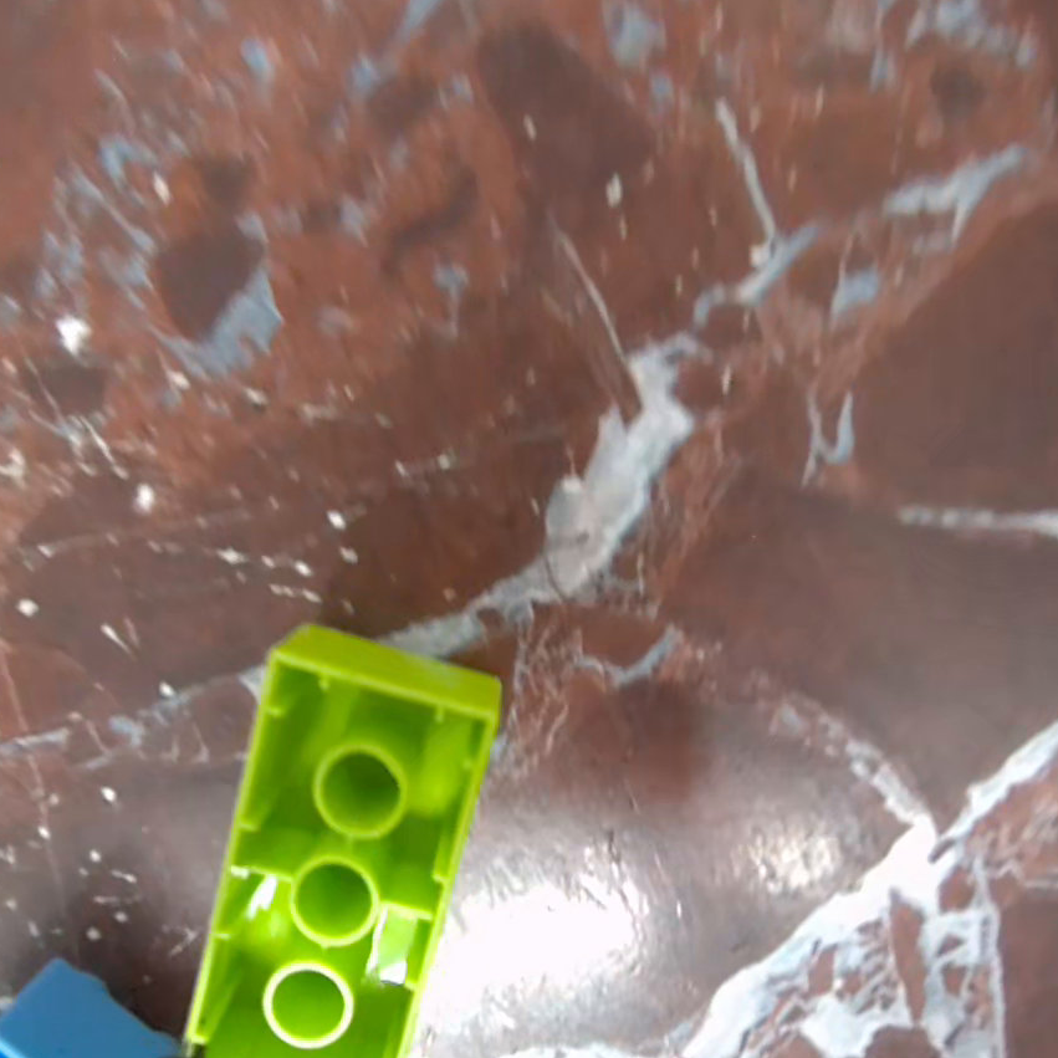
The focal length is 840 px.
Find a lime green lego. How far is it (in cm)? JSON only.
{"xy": [374, 726], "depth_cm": 11.9}
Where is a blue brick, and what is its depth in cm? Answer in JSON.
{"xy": [67, 1047], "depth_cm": 12.8}
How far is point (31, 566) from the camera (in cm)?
13.3
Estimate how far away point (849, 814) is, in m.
0.142
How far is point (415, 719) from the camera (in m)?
0.119
